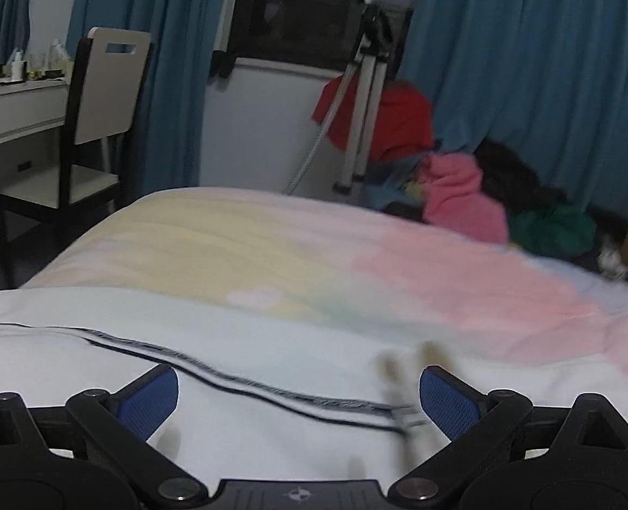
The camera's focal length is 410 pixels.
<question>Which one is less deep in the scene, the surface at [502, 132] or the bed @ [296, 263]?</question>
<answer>the bed @ [296, 263]</answer>
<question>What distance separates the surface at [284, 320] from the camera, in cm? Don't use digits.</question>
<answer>thirty-six centimetres</answer>
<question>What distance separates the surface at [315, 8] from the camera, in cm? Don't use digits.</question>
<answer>one hundred sixty-three centimetres</answer>
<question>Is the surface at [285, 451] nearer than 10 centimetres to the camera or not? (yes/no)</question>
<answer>no</answer>
